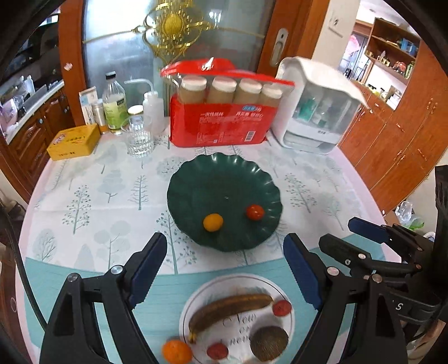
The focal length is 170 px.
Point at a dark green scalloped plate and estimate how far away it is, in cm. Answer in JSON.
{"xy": [220, 183], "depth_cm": 38.6}
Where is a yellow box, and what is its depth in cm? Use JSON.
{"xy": [78, 140], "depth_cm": 35.1}
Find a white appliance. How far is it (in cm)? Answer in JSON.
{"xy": [313, 118], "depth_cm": 45.0}
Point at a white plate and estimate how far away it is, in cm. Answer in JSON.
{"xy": [232, 331], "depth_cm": 21.3}
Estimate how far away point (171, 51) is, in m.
0.387
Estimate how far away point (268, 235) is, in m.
0.312
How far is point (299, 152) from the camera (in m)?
0.537
